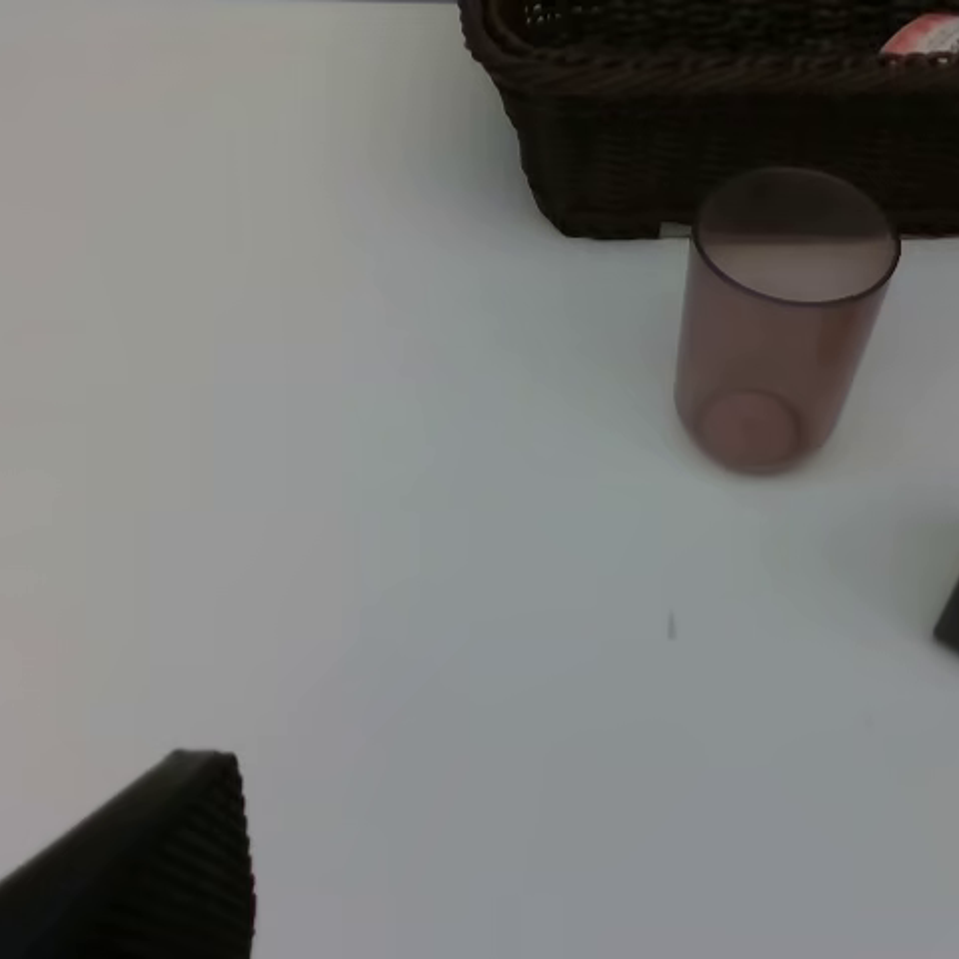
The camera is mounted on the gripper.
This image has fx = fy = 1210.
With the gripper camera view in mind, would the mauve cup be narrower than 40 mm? no
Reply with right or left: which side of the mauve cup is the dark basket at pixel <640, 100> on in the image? left
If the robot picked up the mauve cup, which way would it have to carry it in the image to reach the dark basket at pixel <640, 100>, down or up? up
